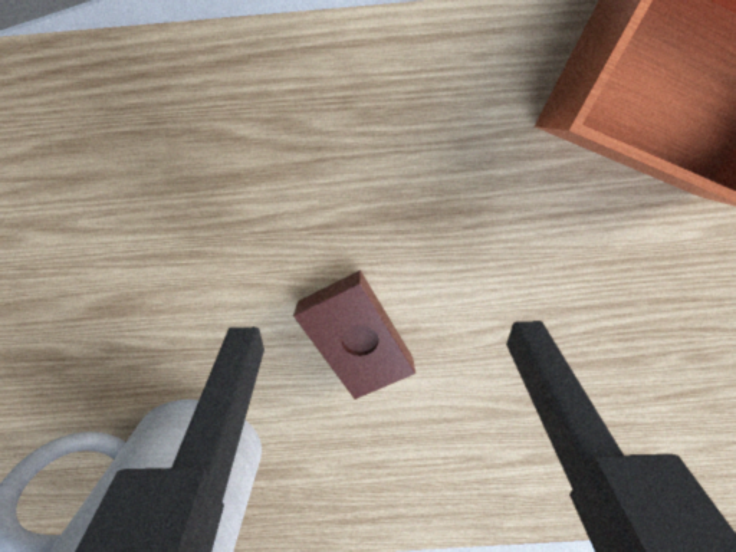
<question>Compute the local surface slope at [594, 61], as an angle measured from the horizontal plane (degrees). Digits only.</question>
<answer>90</answer>
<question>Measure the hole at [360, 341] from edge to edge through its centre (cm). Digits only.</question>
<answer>1.9</answer>
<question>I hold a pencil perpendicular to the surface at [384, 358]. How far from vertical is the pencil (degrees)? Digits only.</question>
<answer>0</answer>
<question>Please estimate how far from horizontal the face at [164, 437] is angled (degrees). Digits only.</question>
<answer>90</answer>
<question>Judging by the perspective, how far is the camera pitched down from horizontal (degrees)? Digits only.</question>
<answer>65</answer>
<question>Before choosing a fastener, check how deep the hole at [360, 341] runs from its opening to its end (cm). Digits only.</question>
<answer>0.4</answer>
